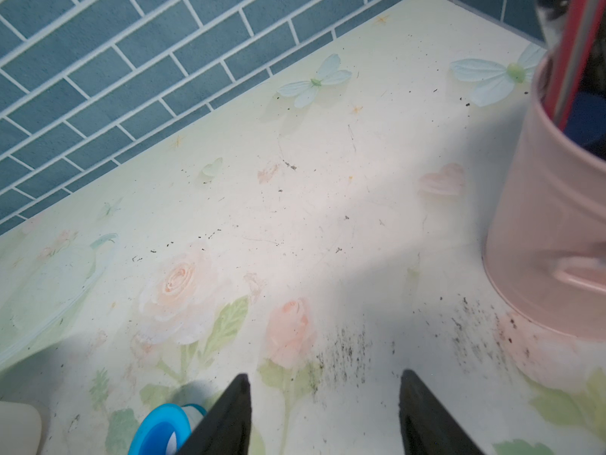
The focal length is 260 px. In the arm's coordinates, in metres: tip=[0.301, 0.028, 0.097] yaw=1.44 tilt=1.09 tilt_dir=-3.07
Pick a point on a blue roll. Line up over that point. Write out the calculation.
Blue roll: pixel (163, 429)
Spot straight below the gripper: (370, 398)
Offset right in the image ≈ -0.150 m
Offset up in the image ≈ -0.019 m
Image right, in the arm's axes = (cos(yaw), sin(yaw)) = (cos(1.44), sin(1.44)) = (0.130, 0.991)
Image up, in the arm's axes = (-sin(yaw), cos(yaw)) = (-0.991, 0.130)
Move = offset right · image right + offset up · image up = -0.150 · (0.130, 0.991) + (-0.019) · (-0.991, 0.130) = (-0.001, -0.151) m
Goal = tip + move = (0.301, 0.028) + (-0.001, -0.151) = (0.300, -0.123) m
Distance to move = √((-0.001)² + (-0.151)²) = 0.151 m
Lined up before the move (within 0.02 m)? 0.151 ≥ 0.02, so no
